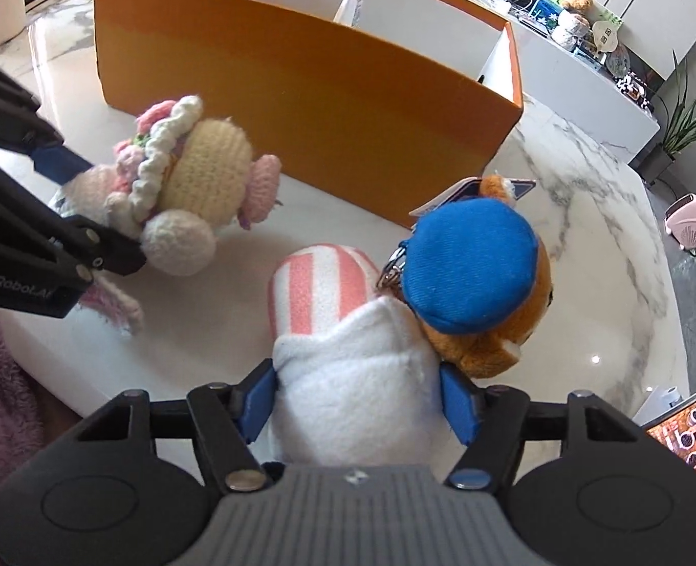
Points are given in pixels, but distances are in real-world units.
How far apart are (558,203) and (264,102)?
29.7cm

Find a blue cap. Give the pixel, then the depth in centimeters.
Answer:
(474,275), 10.9 centimeters

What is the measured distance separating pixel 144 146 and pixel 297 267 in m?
0.083

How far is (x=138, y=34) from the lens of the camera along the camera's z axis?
191 millimetres

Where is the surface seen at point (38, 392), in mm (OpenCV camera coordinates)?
(-160, 56, 144)

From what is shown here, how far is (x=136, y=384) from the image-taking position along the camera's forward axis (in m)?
0.166

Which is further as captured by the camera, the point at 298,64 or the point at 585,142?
the point at 585,142

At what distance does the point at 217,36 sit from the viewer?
184 millimetres

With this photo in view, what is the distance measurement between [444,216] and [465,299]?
2.7 cm

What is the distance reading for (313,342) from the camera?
111 millimetres

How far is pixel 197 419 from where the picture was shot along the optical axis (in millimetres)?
76

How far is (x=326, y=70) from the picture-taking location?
0.615 feet

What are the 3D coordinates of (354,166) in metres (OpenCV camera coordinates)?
(0.004, -0.074, 0.236)

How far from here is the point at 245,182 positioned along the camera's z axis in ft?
0.519

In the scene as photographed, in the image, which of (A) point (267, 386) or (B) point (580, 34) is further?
(B) point (580, 34)

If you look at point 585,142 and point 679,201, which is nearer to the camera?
point 585,142

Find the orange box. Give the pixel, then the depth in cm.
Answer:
[314, 87], 19.8 cm

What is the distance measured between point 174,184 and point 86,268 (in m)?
0.053

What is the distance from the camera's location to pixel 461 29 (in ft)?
1.011
